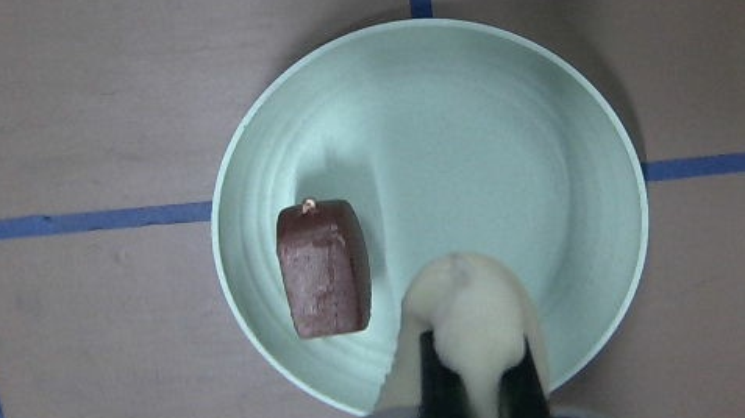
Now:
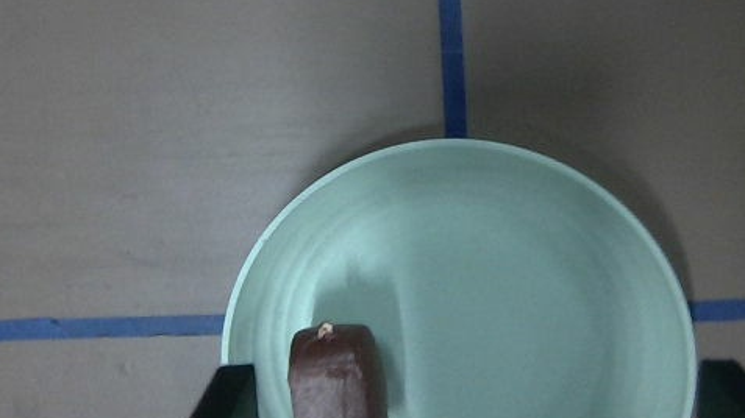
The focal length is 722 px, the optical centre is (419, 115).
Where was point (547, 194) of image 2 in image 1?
[510, 69]
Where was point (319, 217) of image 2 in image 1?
[295, 103]
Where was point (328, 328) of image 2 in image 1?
[311, 203]
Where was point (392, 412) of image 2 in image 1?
[374, 279]
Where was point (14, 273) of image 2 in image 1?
[2, 175]
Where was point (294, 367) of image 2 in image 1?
[281, 241]
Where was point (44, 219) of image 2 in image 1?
[26, 120]
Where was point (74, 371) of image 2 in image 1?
[70, 264]
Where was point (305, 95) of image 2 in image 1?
out of view
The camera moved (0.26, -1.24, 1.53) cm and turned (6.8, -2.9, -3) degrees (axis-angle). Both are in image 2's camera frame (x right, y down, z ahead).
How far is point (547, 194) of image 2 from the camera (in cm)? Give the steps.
Same point in image 1: (510, 69)
Lens distortion: small
Corrected for the turn = (510, 69) rotated by (-6.8, 2.9, 3) degrees = (547, 161)
Disparity in y = 161 - 194 = -33 px
Pixels from centre = 161 - 115 = 46 px
Depth = (focal length * move down - pixels from centre * move ahead) / disparity = (722 * (-1.24) - 46 * 1.53) / (-33) = (-895.28 - 70.38) / (-33) = -965.66 / (-33) = 29.3 cm
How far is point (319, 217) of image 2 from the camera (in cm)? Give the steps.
Same point in image 1: (295, 103)
Lens distortion: small
Corrected for the turn = (295, 103) rotated by (-6.8, 2.9, 3) degrees = (330, 183)
Disparity in y = 183 - 217 = -34 px
Pixels from centre = 183 - 115 = 68 px
Depth = (focal length * move down - pixels from centre * move ahead) / disparity = (722 * (-1.24) - 68 * 1.53) / (-34) = (-895.28 - 104.04) / (-34) = -999.32 / (-34) = 29.4 cm
